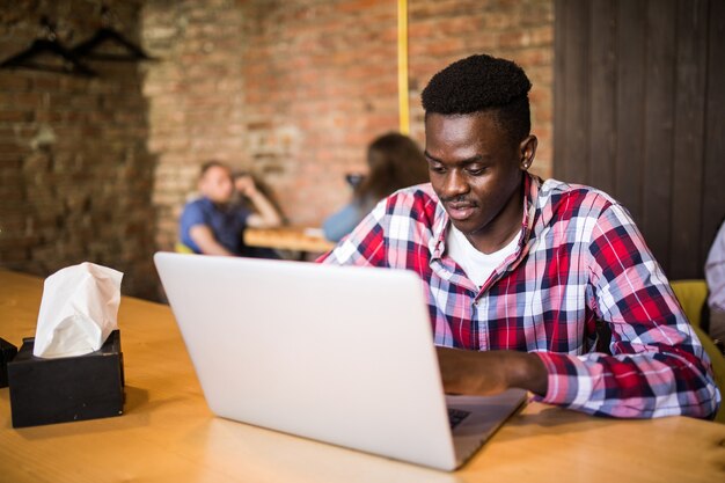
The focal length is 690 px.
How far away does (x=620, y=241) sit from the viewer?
127 centimetres

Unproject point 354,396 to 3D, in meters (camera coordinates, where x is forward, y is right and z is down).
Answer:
(0.90, -0.01, 0.20)

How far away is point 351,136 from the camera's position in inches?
157

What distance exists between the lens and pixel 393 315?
80 centimetres

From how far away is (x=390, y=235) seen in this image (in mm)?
1556

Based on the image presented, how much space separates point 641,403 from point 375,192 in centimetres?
219

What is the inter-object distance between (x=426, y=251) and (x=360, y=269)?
704 millimetres

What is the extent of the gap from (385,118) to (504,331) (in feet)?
8.56

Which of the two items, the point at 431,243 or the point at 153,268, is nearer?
the point at 431,243

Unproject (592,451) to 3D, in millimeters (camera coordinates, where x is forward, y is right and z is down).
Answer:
(944, 314, 286)

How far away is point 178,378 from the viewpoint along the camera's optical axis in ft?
4.28

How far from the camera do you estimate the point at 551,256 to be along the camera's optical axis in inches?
53.5

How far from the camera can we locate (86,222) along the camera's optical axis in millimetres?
4496

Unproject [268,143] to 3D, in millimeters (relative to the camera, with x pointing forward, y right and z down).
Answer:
(4387, -598, -624)

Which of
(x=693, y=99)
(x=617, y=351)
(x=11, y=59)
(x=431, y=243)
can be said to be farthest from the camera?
(x=11, y=59)

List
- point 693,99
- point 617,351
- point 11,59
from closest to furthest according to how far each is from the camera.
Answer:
point 617,351
point 693,99
point 11,59

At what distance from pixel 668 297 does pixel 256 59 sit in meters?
3.62

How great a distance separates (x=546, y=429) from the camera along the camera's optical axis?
102 cm

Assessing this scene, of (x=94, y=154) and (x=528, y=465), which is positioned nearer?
(x=528, y=465)

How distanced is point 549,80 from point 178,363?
2.44 metres

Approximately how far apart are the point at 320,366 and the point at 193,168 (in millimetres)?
3948

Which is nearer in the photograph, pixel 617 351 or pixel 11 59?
pixel 617 351

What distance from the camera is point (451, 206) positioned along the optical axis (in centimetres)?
136
